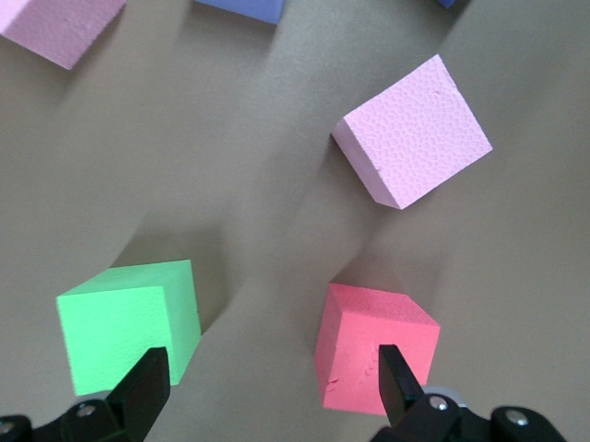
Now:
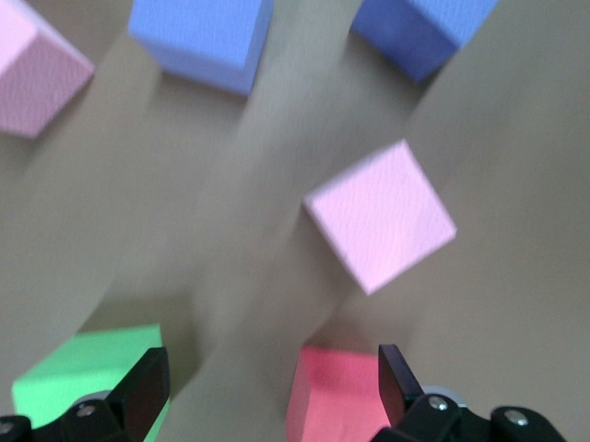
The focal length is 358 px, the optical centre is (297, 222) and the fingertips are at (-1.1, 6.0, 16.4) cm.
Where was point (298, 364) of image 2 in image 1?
[326, 299]
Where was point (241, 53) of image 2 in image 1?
out of view
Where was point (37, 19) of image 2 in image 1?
out of view
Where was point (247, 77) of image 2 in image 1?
[276, 4]
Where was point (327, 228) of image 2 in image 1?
[359, 146]
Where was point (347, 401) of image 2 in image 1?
[376, 331]
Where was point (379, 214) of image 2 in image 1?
[412, 130]
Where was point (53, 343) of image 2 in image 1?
[89, 276]
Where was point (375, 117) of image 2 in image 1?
[406, 44]
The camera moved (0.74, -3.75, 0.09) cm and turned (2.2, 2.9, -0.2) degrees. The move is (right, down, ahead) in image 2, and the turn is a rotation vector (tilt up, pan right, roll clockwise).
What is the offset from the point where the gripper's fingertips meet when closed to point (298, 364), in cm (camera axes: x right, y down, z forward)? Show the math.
Same point in image 1: (326, 299)
Lens distortion: small
With the camera's turn undone = (326, 299) rotated by (-2.2, -2.9, 0.2) degrees = (308, 313)
Shift in y = 313 - 364 = -51 px
Pixels from centre = 313 - 222 = 91 px
Depth = (focal length * move down - pixels from centre * move ahead) / shift = (358 * (-3.75) - 91 * 0.09) / (-51) = (-1342.5 - 8.19) / (-51) = -1350.69 / (-51) = 26.5 cm
Right of the camera = (x - centre x) * depth / focal length = (298 - 297) * 26.5 / 358 = 0.1 cm
Down from the camera = (y - centre y) * depth / focal length = (364 - 222) * 26.5 / 358 = 10.5 cm
Offset = (right, down, depth) - fingertips = (0.1, 10.5, 26.5) - (-1.1, 6.0, 16.4) = (1.2, 4.5, 10.1) cm
If I closed now, would that point be between the fingertips? no
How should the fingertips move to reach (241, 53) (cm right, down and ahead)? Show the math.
Same point in image 1: out of view, so can't triangulate
Depth by eye: about 18.3 cm
Right of the camera = (x - centre x) * depth / focal length = (241 - 297) * 18.3 / 358 = -2.9 cm
Down from the camera = (y - centre y) * depth / focal length = (53 - 222) * 18.3 / 358 = -8.6 cm
Offset = (right, down, depth) - fingertips = (-2.9, -8.6, 18.3) - (-1.1, 6.0, 16.4) = (-1.8, -14.6, 1.9) cm
If I closed now, would that point be between the fingertips? no
